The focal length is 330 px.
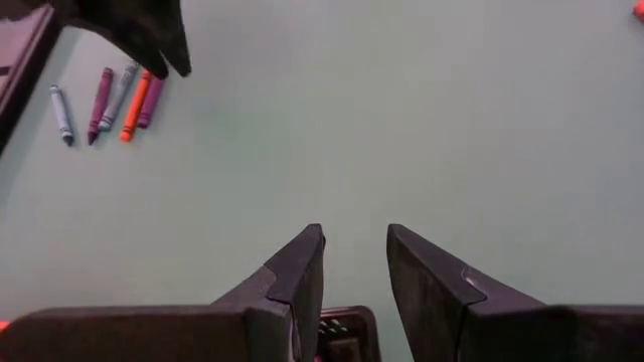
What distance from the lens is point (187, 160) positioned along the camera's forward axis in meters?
0.282

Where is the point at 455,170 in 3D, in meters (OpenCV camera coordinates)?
(0.092, -0.010, 0.231)

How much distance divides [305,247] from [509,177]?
0.190 m

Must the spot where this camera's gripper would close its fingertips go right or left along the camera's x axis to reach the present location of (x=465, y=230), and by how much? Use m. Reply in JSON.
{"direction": "right", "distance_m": 0.082}

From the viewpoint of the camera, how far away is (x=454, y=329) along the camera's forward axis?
0.062 metres

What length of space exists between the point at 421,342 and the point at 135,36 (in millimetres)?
293

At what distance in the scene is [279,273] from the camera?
0.236ft

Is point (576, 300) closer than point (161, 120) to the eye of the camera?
Yes

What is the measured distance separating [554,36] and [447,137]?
12.0 cm

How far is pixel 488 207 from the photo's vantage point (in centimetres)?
21.6

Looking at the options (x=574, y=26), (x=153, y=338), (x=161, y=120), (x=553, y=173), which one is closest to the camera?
(x=153, y=338)

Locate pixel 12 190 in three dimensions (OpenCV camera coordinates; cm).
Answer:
(-30.0, 0.6, 31.0)

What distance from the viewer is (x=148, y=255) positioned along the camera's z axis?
0.828 feet

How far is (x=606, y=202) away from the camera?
204mm

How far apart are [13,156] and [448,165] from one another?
1.365ft

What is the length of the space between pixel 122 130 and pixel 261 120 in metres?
0.133

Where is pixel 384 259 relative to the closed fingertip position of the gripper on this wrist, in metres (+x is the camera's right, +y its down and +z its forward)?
(0.029, 0.031, 0.107)

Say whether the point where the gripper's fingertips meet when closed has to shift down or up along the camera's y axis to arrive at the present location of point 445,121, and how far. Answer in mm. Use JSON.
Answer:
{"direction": "up", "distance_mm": 67}

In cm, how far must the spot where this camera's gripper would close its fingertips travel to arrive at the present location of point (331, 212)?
12.8

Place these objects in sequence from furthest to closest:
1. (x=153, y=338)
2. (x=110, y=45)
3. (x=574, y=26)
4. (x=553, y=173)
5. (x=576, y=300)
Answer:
(x=110, y=45)
(x=574, y=26)
(x=553, y=173)
(x=576, y=300)
(x=153, y=338)

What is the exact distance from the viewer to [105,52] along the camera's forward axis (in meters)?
0.357

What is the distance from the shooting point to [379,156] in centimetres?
24.7

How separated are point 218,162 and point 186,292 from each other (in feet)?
0.344

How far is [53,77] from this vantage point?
14.19 inches

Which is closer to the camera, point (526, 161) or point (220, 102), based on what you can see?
point (526, 161)

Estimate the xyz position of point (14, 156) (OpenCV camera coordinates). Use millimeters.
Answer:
(-315, -28, 328)

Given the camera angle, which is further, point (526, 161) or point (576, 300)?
point (526, 161)
